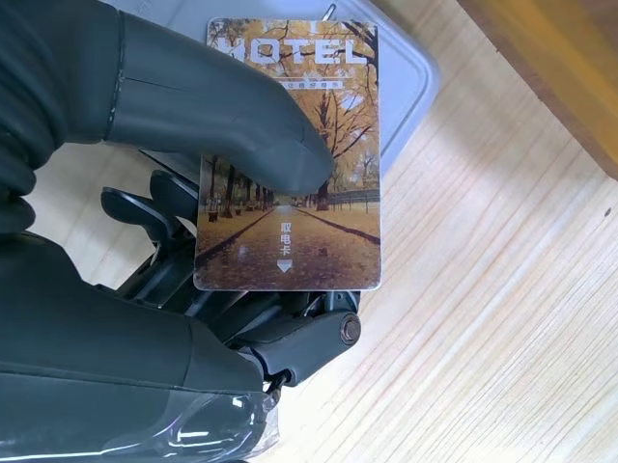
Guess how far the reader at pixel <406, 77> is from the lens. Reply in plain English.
Looks like 15.7 centimeters.

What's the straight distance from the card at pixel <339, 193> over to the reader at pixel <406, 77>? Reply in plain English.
Roughly 6.4 centimeters in a straight line.

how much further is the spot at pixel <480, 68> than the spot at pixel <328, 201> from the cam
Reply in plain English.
Estimated 6.4 centimeters.

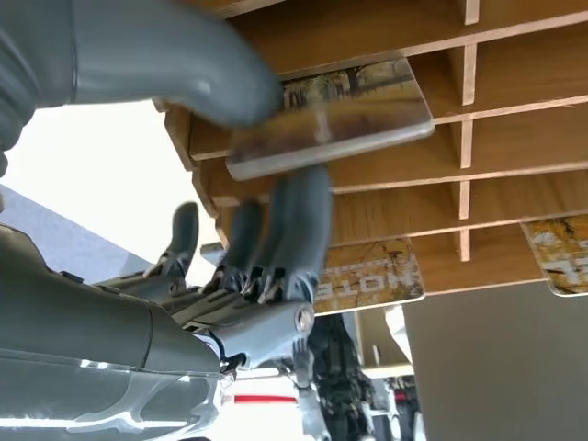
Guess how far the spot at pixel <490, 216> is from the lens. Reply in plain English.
Looks like 16.9 centimeters.

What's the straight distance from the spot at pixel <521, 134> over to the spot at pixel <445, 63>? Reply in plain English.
Roughly 4.1 centimeters in a straight line.

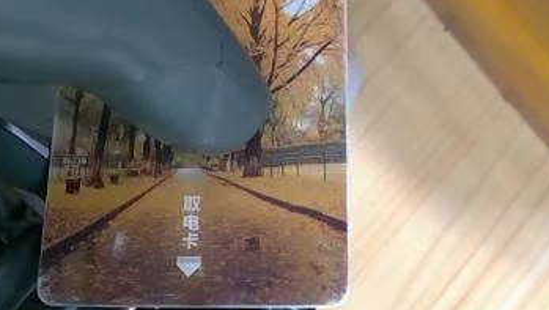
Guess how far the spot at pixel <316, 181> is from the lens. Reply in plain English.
Looks like 12.2 centimeters.

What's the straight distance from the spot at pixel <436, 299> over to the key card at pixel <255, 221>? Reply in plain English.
Roughly 13.3 centimeters in a straight line.

